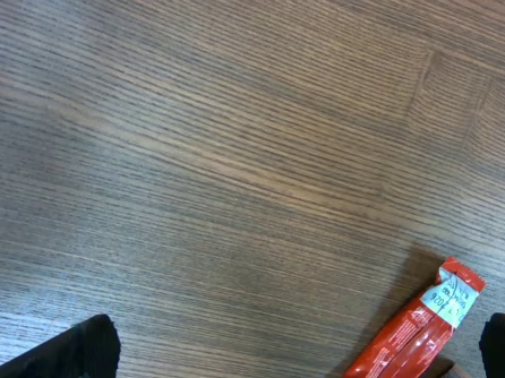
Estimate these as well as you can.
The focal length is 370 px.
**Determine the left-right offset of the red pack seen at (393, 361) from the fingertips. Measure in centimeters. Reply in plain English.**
Centering the tool tip on the red pack seen at (393, 361) calls for a sideways translation of 4.9 centimeters to the right.

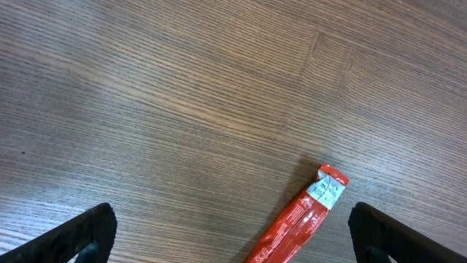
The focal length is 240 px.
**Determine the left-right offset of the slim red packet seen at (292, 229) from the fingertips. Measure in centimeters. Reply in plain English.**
Centering the tool tip on the slim red packet seen at (292, 229) calls for a sideways translation of 5.0 centimeters to the right.

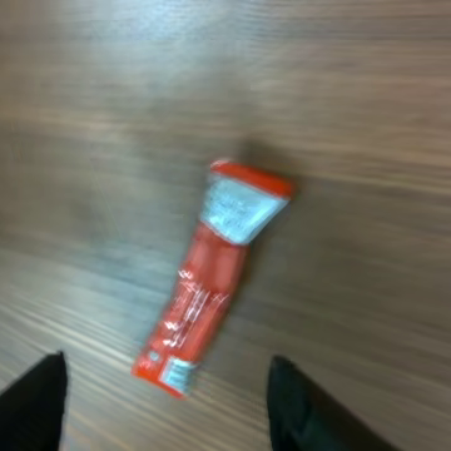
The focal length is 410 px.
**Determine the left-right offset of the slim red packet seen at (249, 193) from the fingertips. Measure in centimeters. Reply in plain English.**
Centering the tool tip on the slim red packet seen at (249, 193) calls for a sideways translation of 3.5 centimeters to the right.

